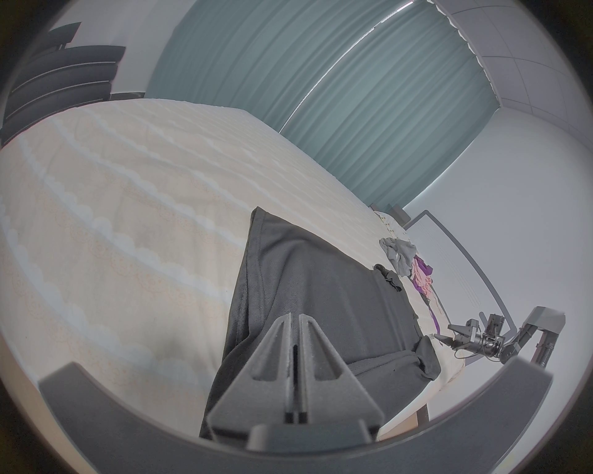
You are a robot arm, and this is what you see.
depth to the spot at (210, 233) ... 7.0 inches
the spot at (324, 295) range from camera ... 9.2 inches
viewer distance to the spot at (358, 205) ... 43.2 inches
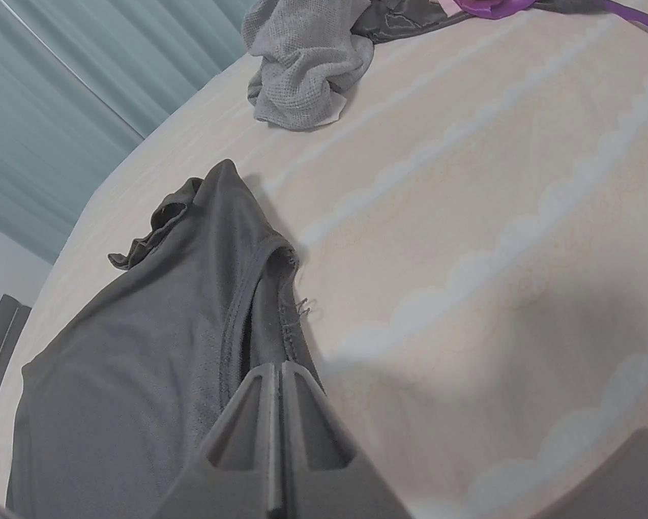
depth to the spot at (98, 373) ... 7.1 inches
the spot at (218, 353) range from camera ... 5.3 inches
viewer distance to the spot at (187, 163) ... 14.2 inches
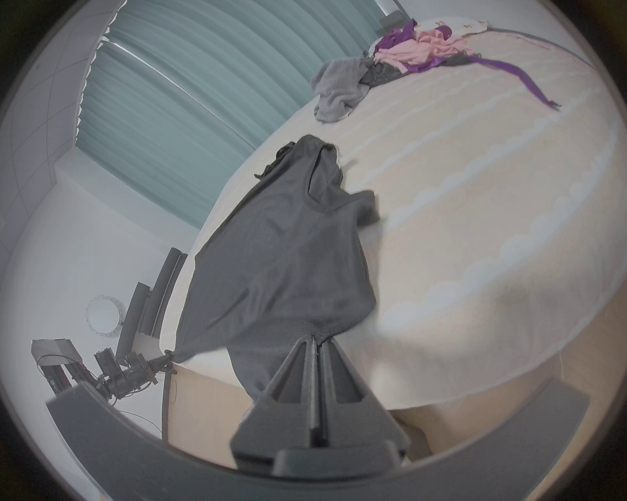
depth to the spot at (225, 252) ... 14.3 inches
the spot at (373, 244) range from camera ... 5.5 inches
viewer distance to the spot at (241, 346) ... 7.0 inches
